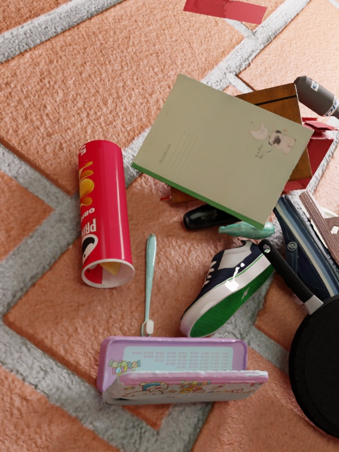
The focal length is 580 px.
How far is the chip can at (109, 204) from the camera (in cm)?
83.2
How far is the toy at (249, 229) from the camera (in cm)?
96.0
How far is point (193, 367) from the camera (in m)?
0.703
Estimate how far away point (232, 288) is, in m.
0.833
